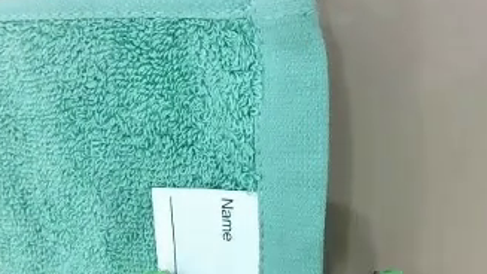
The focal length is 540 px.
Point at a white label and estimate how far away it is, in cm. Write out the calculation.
Position in the image: (206, 227)
Opposite edges: (155, 242), (258, 242)
Size in pixels = 258 - 155 = 103 px
Real size ≈ 2.8 cm
Distance = focal length × real size / size in pixels = 540 × 2.8 / 103 = 14.7 cm
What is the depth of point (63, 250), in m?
0.15
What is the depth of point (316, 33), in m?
0.13
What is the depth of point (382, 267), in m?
0.16
